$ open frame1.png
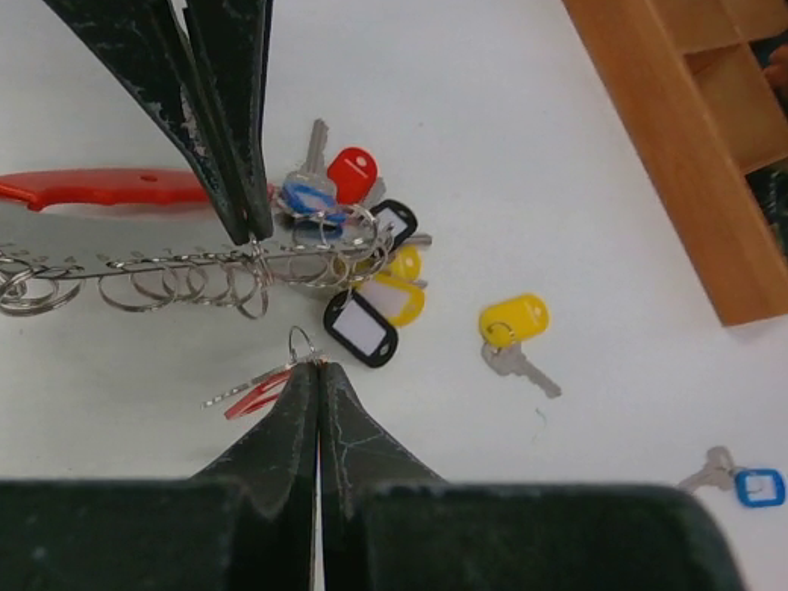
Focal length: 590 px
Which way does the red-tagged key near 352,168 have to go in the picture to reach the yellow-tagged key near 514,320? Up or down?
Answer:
down
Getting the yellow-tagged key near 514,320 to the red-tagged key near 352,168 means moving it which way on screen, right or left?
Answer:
left
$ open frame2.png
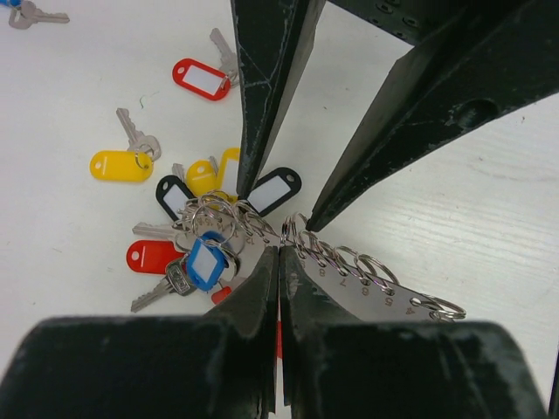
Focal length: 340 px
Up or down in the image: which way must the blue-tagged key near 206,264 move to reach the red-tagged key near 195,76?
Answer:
up
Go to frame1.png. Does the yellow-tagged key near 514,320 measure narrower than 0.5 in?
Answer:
no
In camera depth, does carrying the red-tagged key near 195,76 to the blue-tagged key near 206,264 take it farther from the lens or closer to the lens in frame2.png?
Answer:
closer
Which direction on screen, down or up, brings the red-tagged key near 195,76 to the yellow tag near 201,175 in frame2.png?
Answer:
down
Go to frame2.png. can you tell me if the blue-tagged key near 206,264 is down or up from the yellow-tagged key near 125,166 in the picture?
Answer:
down
